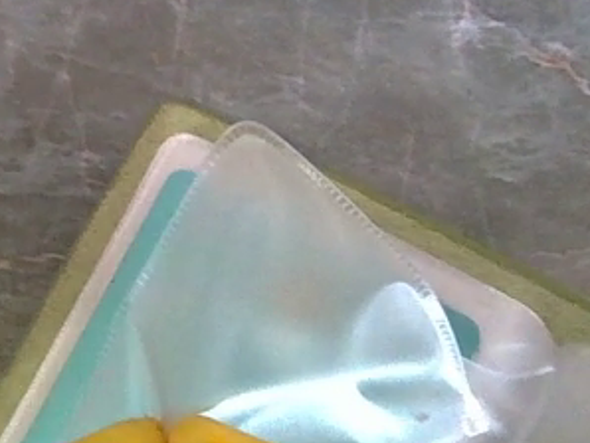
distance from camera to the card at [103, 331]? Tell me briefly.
Maybe 5.3 in.
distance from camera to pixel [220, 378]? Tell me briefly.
Maybe 5.0 in.
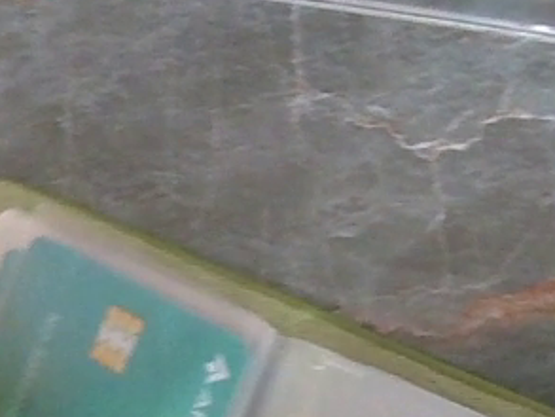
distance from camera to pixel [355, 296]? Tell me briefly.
Maybe 5.1 in.
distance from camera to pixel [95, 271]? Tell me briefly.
Maybe 5.8 in.
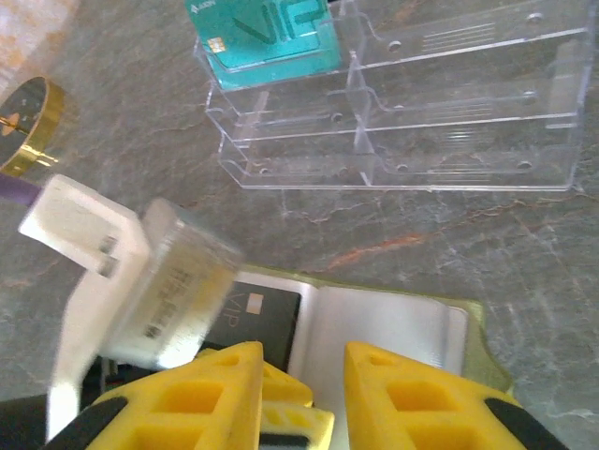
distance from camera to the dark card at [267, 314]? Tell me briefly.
Maybe 8.0 in.
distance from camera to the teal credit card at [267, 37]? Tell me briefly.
Maybe 8.1 in.
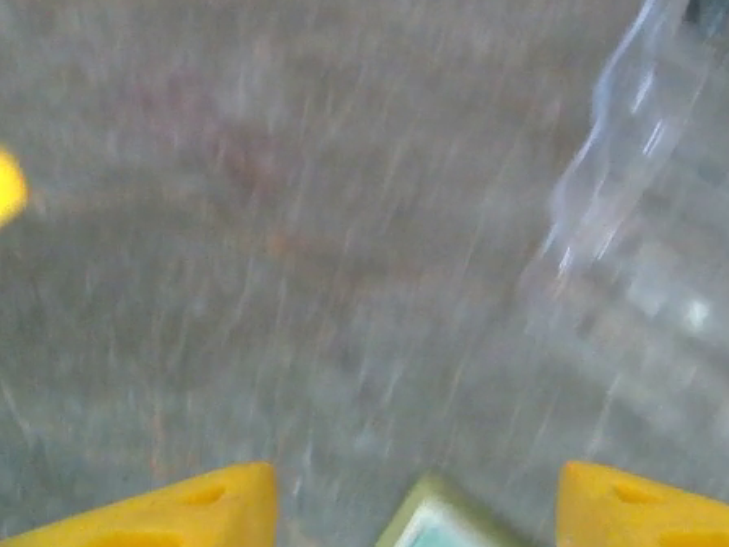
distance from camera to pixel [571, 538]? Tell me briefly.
Maybe 3.3 in.
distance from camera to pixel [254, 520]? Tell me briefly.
Maybe 3.3 in.
